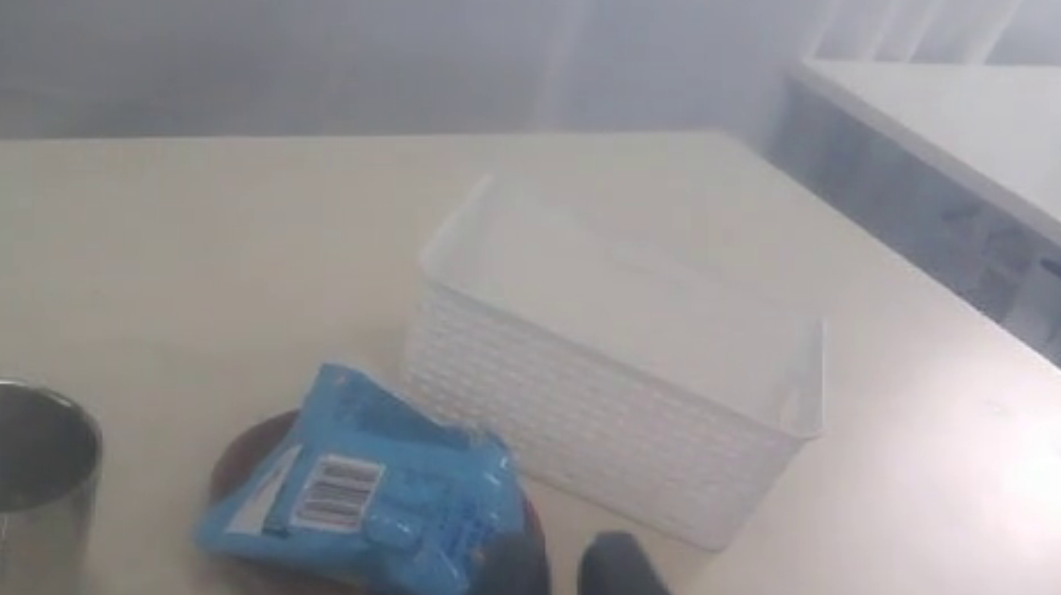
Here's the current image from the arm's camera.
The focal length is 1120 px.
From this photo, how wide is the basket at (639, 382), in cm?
19.4 centimeters
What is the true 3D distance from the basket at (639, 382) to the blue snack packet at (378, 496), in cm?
14.6 centimeters
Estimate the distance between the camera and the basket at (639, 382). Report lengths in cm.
53.6 centimeters
